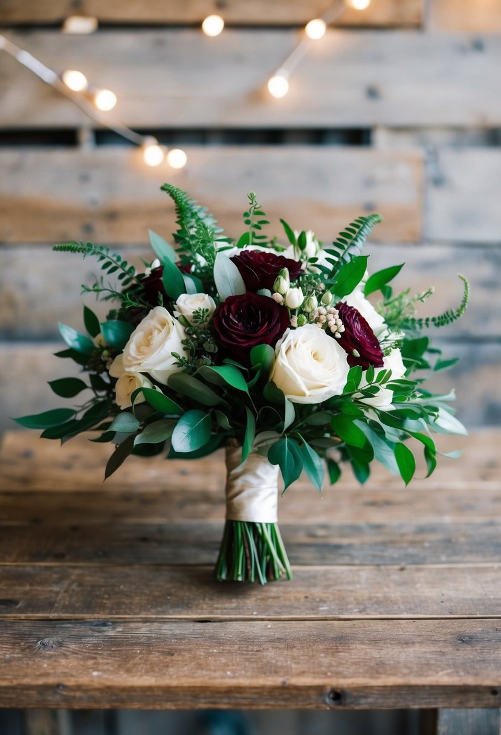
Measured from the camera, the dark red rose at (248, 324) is 0.898 m away.
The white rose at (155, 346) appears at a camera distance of 0.902 m.
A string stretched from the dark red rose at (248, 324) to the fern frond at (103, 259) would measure 0.179 m.
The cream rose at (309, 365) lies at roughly 0.872 m from the camera.
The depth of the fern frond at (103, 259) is 0.965 m.
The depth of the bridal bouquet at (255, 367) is 0.895 m.
